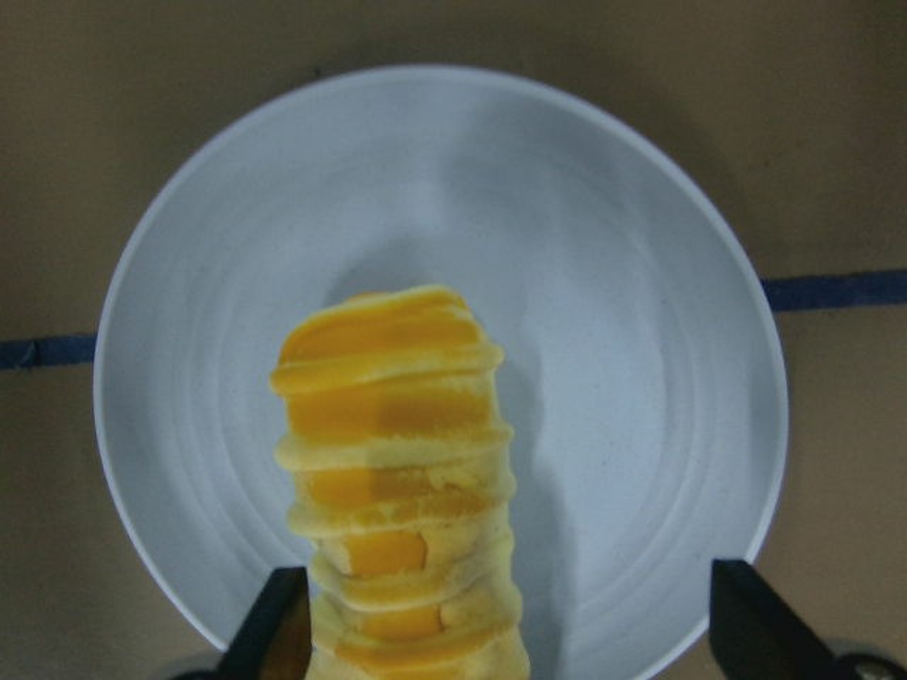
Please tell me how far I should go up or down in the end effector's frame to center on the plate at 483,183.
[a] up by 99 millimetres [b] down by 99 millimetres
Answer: [a]
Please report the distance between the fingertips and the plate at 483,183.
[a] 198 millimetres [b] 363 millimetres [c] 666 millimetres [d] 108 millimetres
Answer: [d]
